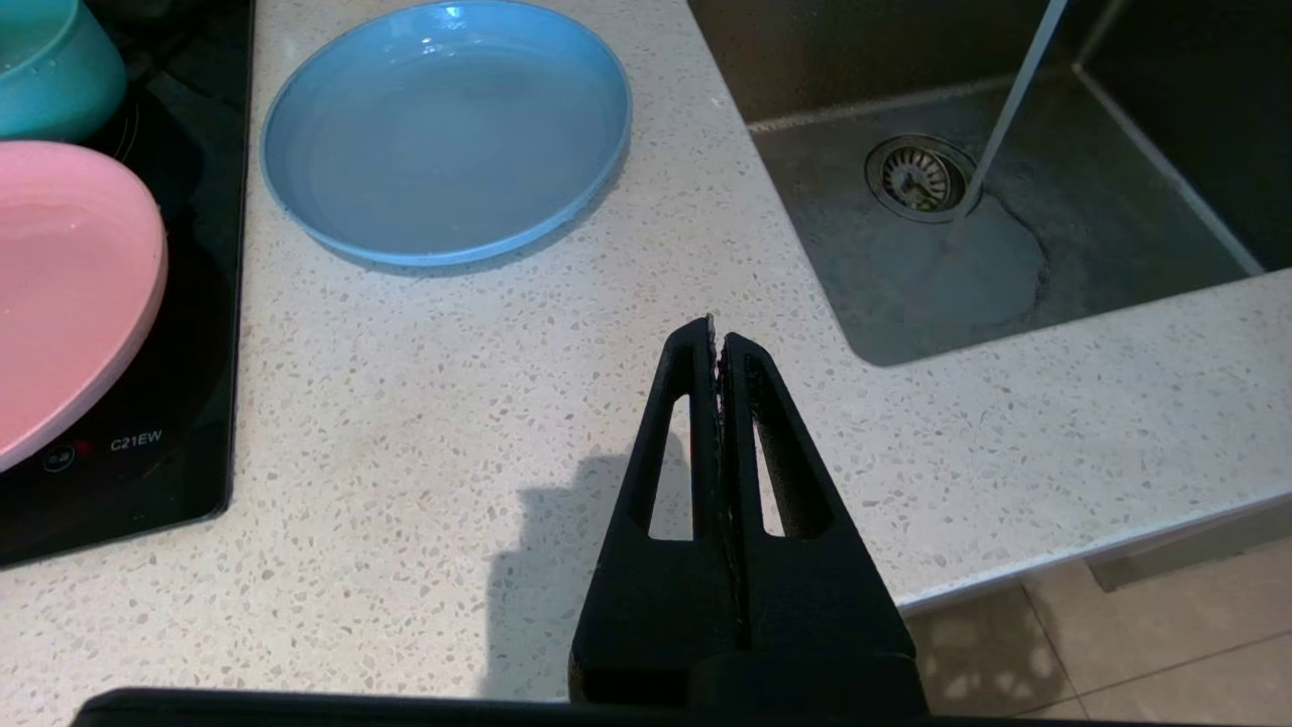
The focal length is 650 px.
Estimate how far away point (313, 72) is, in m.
0.38
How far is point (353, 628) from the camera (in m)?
0.27
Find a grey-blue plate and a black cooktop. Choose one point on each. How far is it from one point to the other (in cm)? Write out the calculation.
Grey-blue plate: pixel (444, 131), depth ≈ 37.7 cm
Black cooktop: pixel (150, 475), depth ≈ 28.6 cm
Offset across the image ≈ 21.3 cm
Depth offset = 37.7 − 28.6 = 9.1 cm
Straight-line distance = √(offset across the image² + depth offset²) = √(21.3² + 9.1²) = 23.2 cm
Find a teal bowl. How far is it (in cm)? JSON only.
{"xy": [49, 61], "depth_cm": 33.0}
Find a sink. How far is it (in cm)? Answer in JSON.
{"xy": [1110, 251], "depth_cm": 59.6}
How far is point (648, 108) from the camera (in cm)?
39.6
